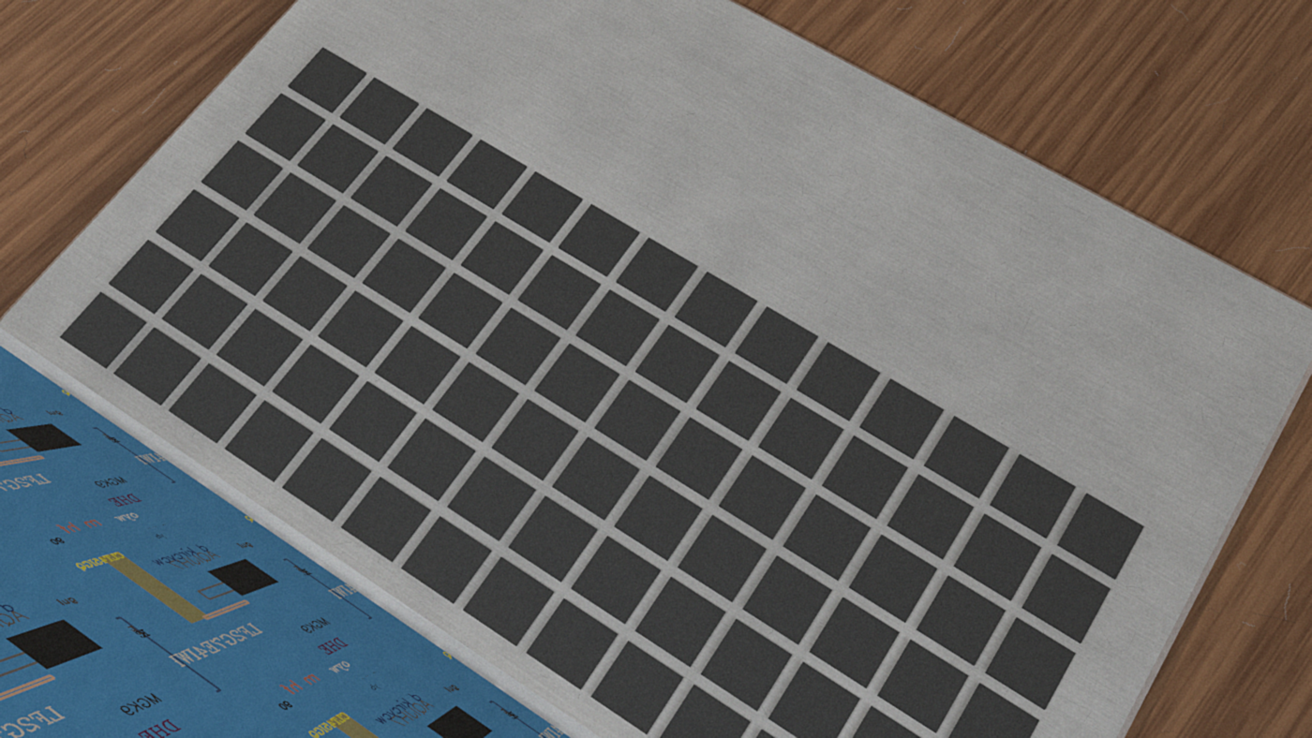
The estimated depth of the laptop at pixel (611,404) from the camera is 357 millimetres.
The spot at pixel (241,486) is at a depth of 349 millimetres.
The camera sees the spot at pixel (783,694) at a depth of 328 millimetres.
